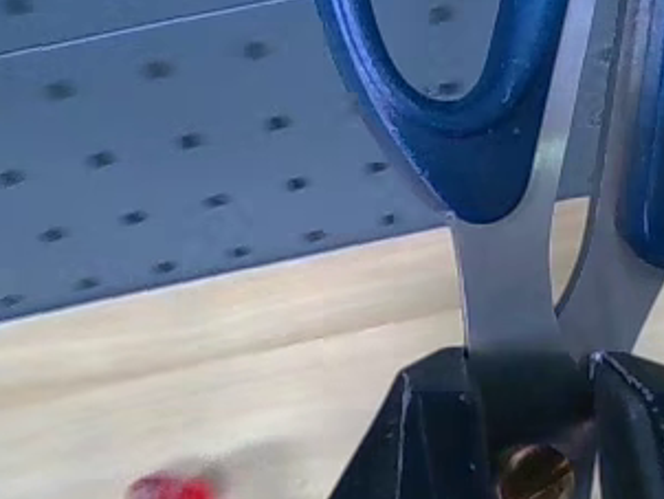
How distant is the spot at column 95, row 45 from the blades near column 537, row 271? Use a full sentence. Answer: The blades near column 537, row 271 and the spot at column 95, row 45 are 166 mm apart.
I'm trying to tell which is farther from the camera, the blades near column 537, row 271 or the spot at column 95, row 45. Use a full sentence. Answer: As for the blades near column 537, row 271 and the spot at column 95, row 45, the farther away is the spot at column 95, row 45.
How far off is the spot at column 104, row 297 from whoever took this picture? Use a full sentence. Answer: The estimated depth of the spot at column 104, row 297 from the camera is 299 mm.
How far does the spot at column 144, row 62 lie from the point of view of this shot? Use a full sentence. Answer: The distance between the camera and the spot at column 144, row 62 comes out to 236 mm.
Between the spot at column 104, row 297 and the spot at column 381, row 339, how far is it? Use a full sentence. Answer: The real-world distance between the spot at column 381, row 339 and the spot at column 104, row 297 is approximately 100 mm.
